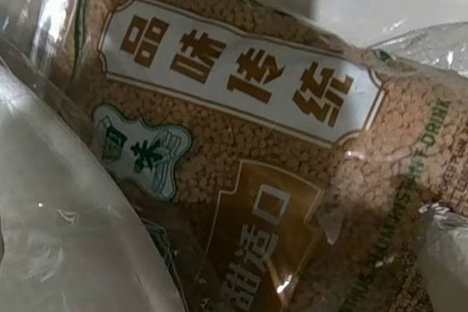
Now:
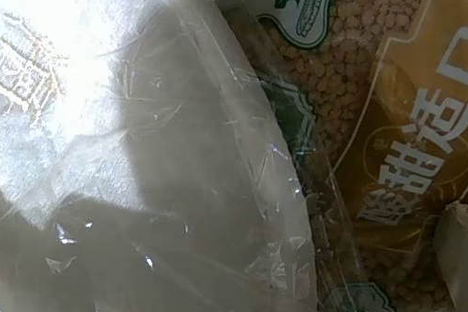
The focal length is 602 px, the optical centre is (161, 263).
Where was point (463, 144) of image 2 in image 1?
[272, 265]
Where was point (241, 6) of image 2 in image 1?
[108, 169]
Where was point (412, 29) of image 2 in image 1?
[233, 185]
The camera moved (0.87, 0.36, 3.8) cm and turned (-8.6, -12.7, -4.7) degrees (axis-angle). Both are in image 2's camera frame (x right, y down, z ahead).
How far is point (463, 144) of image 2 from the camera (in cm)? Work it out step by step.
Same point in image 1: (272, 265)
Lens distortion: small
Without the rotation = (272, 265) rotated by (8.6, 12.7, 4.7) degrees = (424, 186)
Parallax in y = 186 − 144 = 42 px
Pixels from centre = 186 − 263 = -77 px
Depth = (focal length × move down − pixels from centre × move ahead) / parallax = (602 × 0.36 − (-77) × 3.8) / 42 = (216.72 − (-292.6)) / 42 = 509.32 / 42 = 12.1 cm
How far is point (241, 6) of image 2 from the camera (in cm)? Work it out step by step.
Same point in image 1: (108, 169)
Lens distortion: small
Without the rotation = (108, 169) rotated by (8.6, 12.7, 4.7) degrees = (255, 74)
Parallax in y = 74 − 6 = 68 px
Pixels from centre = 74 − 263 = -189 px
Depth = (focal length × move down − pixels from centre × move ahead) / parallax = (602 × 0.36 − (-189) × 3.8) / 68 = (216.72 − (-718.2)) / 68 = 934.92 / 68 = 13.7 cm
